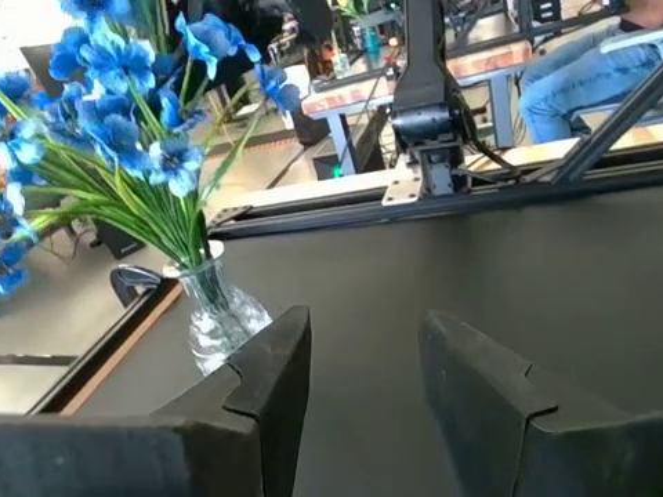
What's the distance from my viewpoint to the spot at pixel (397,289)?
Somewhere near 46.5 centimeters.
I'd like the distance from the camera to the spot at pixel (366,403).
About 34.7 centimeters.
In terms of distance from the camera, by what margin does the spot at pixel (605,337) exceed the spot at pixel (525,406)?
About 27.3 centimeters further away.
